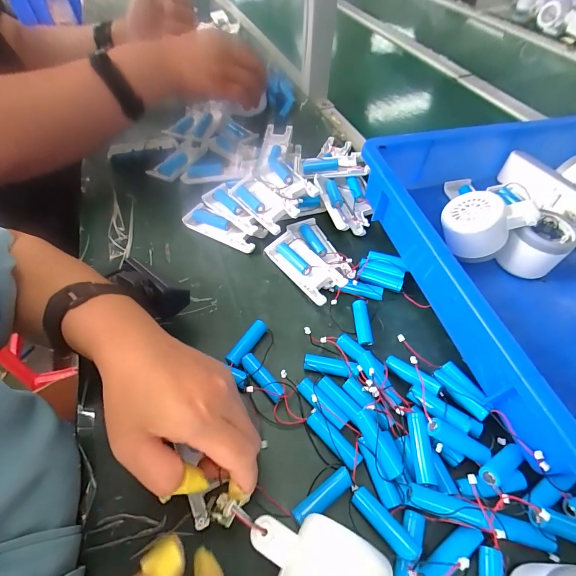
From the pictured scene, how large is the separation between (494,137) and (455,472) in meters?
0.394

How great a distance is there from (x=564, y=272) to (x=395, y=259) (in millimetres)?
182

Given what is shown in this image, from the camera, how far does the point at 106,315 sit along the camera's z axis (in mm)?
252

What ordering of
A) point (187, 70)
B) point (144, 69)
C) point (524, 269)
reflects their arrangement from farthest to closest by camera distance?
point (144, 69)
point (187, 70)
point (524, 269)

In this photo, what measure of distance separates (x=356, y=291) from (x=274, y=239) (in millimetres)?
112

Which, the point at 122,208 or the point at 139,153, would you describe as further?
the point at 139,153

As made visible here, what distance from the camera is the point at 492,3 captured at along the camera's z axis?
1060 mm

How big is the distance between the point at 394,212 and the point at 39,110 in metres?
0.458

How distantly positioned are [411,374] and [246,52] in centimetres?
45.4

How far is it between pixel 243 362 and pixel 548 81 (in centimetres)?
108.9

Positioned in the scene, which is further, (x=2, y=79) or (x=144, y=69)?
(x=144, y=69)

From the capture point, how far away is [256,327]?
0.325 metres

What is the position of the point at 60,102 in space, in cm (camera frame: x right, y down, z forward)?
(-28.6, -23.4, 41.7)

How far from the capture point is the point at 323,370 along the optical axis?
30.4cm

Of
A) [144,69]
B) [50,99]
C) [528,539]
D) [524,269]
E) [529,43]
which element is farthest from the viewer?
[529,43]

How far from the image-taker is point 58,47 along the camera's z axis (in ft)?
2.123

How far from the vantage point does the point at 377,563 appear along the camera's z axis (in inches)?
7.36

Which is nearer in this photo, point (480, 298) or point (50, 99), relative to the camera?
point (480, 298)

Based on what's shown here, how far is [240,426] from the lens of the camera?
22.3 centimetres

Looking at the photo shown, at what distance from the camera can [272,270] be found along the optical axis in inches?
15.17

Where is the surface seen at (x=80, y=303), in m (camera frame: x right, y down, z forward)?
(-0.157, 0.012, 0.250)

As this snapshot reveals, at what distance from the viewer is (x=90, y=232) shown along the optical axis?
41.8cm

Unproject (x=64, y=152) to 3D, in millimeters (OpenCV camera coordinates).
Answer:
(-317, -192, 469)
